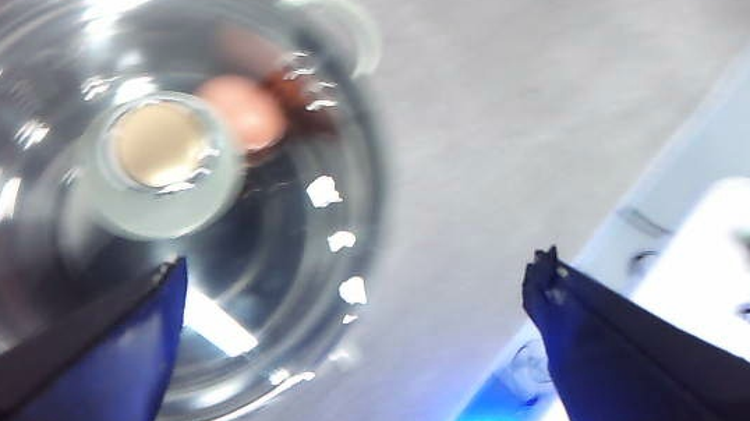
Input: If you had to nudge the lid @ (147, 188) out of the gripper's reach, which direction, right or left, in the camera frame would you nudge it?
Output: left
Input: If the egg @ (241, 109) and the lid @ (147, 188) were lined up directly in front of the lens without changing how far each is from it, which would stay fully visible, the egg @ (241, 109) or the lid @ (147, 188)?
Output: the lid
